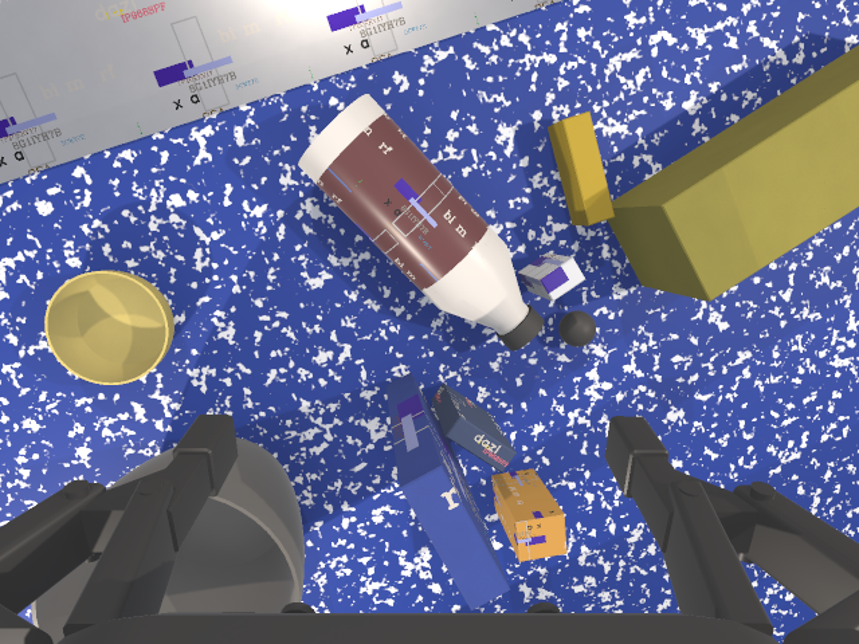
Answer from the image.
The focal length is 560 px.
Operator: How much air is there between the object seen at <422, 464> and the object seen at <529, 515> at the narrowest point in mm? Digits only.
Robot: 33
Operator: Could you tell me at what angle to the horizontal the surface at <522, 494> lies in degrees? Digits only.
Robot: 90
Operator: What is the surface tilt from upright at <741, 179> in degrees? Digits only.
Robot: 90
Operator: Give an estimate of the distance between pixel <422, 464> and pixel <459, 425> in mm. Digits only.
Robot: 81
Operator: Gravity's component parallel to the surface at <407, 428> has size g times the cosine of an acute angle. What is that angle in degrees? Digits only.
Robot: 0
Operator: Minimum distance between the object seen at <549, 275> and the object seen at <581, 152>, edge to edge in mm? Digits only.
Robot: 26
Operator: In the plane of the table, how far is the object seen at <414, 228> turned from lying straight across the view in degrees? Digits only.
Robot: 46
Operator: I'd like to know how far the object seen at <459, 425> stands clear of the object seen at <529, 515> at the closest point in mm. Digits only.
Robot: 37
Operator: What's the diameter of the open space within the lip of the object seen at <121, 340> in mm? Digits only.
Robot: 68
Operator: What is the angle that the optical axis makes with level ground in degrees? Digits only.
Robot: 78
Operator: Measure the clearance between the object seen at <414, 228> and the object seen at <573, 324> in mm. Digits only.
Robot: 22
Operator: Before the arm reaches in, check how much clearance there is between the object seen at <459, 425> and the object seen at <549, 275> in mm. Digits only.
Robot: 89
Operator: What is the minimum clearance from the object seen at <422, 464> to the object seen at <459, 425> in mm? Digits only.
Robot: 3
